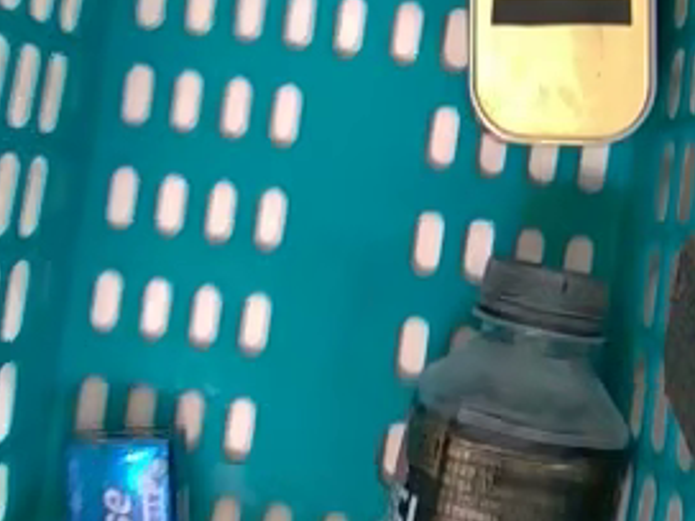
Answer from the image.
Question: what's the real distance pixel (49, 335) to the tin at (563, 39)
No need to be exact. Write numbers in words.
Answer: Eight inches.

Question: what's the real distance pixel (116, 159) to pixel (645, 317)
No need to be exact. Write numbers in words.
Answer: Seven inches.

Question: what's the real distance pixel (292, 486) to pixel (14, 6)
No need to be exact. Write numbers in words.
Answer: Seven inches.

Question: what's the real distance pixel (484, 481) to pixel (325, 197)
No need to be exact. Write numbers in words.
Answer: Five inches.

Question: Are the camera and pixel (116, 159) separated by more than 30 inches?
Answer: No.

Question: Pixel (292, 486) closer than the tin at (563, 39)?
Answer: No.

Question: What depth would a depth sensor at the camera report for pixel (325, 197)? No need to be exact. Write numbers in words.
Answer: Fourteen inches.

Question: For my depth test, please say which of pixel (14, 6) and pixel (49, 335) is the farther object.
Answer: Pixel (49, 335).

